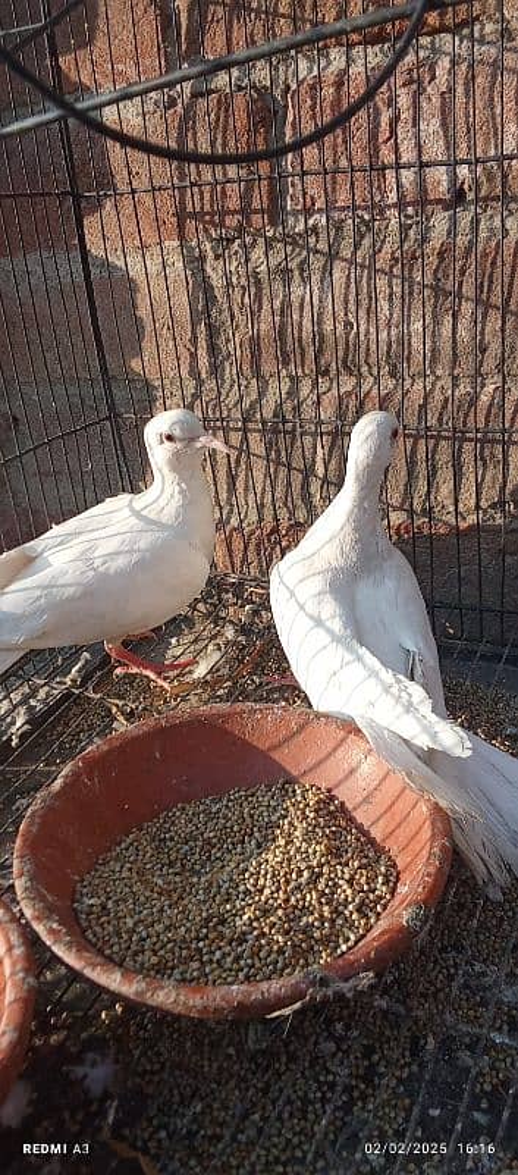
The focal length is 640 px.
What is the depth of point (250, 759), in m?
0.371
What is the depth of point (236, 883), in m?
0.349
